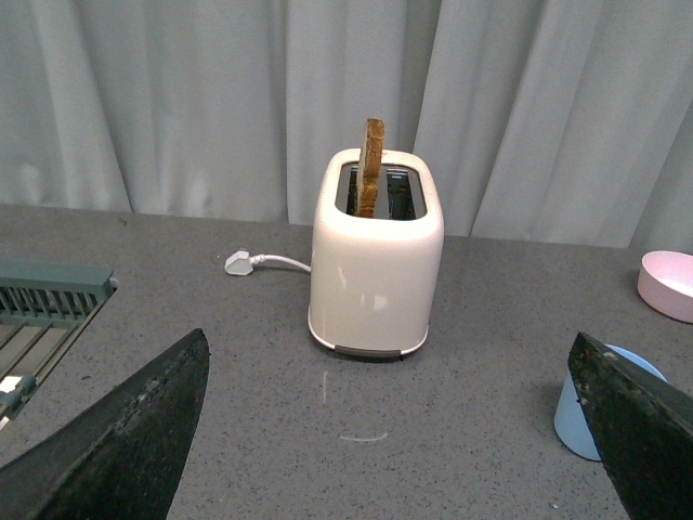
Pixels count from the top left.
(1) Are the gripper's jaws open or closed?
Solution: The gripper's jaws are open.
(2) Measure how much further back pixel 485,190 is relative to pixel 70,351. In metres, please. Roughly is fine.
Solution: 0.20 m.
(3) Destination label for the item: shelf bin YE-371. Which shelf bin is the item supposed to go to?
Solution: The item should go to shelf bin YE-371.
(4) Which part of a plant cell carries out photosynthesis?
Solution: The chloroplast
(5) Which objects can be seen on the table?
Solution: Toaster with bread, white plug, dish rack, blue cup, pink container
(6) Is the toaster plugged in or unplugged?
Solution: Unplugged
